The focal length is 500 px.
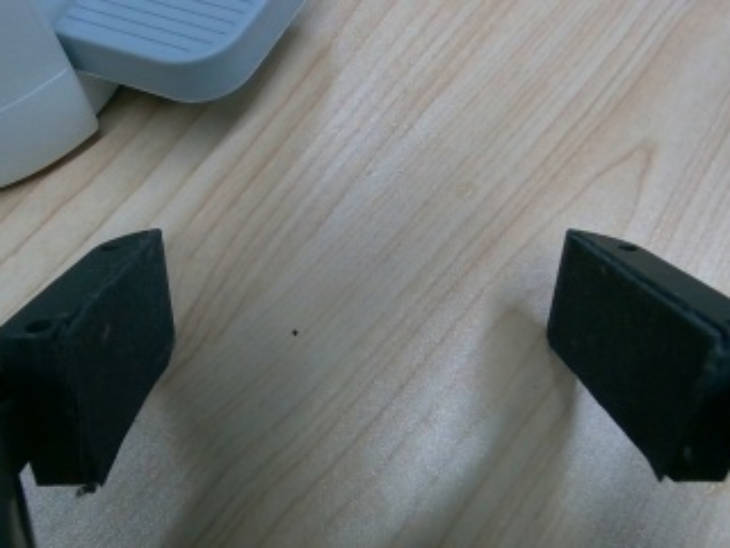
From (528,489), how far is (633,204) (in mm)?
71

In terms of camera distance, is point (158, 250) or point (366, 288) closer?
point (158, 250)

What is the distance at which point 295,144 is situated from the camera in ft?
0.40

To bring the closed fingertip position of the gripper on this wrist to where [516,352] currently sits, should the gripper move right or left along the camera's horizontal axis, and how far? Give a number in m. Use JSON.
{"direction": "right", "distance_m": 0.029}

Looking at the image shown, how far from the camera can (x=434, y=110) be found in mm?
128

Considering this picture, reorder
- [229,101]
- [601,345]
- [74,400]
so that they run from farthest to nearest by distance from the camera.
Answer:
[229,101], [601,345], [74,400]

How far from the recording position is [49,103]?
97 mm

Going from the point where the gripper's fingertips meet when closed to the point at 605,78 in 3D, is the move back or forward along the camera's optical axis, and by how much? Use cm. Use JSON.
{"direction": "forward", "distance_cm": 2.5}

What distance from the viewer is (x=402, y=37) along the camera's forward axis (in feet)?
0.46

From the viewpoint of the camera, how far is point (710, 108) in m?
0.14

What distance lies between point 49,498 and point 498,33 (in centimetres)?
15.4

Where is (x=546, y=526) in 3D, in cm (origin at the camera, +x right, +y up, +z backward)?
(3.2, -4.5, -9.0)

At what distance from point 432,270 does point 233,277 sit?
0.141ft

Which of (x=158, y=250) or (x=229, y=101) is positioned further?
(x=229, y=101)

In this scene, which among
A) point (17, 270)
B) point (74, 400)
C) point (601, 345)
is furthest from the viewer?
point (17, 270)

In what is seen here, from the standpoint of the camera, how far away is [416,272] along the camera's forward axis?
0.11 meters

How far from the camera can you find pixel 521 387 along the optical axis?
0.329 feet

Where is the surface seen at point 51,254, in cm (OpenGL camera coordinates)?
(-6.9, 0.4, -10.4)

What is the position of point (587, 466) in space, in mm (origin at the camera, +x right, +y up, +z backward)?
(41, -36, -95)

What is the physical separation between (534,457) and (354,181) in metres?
0.07

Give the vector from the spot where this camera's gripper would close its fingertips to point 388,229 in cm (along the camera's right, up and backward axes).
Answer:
(0.4, 1.2, -0.1)

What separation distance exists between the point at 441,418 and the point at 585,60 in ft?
0.35

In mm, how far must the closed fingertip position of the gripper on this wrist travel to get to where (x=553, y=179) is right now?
51

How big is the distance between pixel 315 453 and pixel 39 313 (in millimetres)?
53

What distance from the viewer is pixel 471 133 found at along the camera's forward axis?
0.414 ft

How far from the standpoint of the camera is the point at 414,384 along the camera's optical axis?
99 millimetres

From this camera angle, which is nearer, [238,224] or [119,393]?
[119,393]
